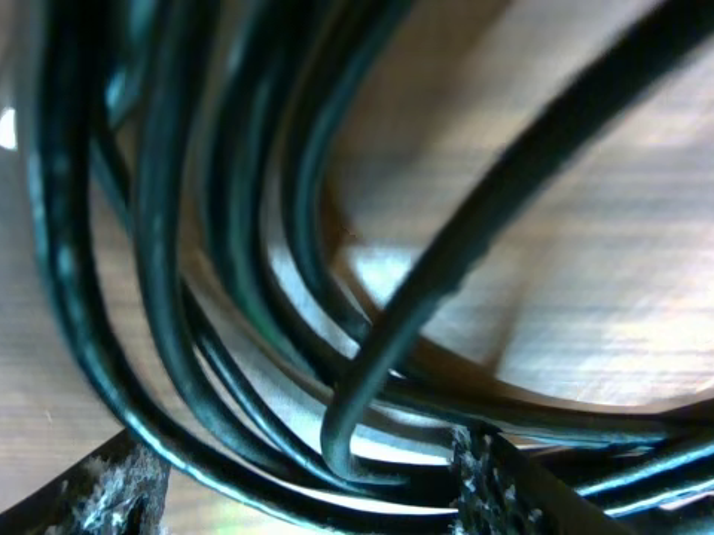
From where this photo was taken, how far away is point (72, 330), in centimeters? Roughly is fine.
Estimated at 7 cm.
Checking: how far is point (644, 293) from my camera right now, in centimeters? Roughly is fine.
7 cm.
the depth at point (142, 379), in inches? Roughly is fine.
Approximately 3 in.
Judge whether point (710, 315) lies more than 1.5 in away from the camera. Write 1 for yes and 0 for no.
1
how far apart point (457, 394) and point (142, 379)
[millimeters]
roughly 56 mm
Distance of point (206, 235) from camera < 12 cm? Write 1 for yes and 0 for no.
1
